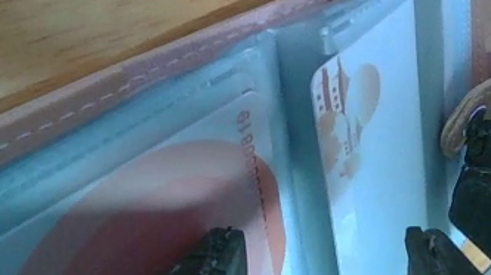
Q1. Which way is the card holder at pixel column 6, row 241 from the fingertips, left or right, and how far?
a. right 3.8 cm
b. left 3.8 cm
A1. b. left 3.8 cm

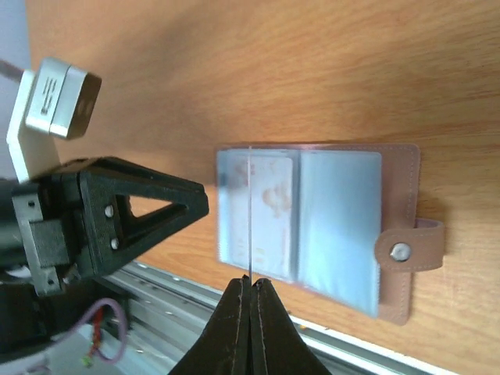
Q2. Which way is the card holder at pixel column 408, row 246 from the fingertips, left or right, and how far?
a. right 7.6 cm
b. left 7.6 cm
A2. a. right 7.6 cm

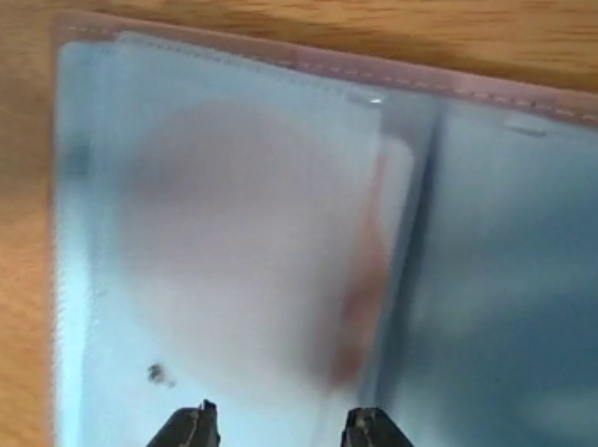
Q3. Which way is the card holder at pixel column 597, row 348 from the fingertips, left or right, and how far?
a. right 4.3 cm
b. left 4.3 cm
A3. a. right 4.3 cm

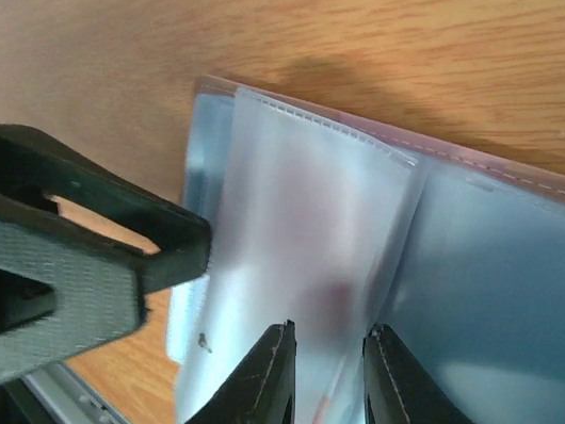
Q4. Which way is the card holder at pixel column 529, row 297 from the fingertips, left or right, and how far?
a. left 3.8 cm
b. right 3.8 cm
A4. b. right 3.8 cm

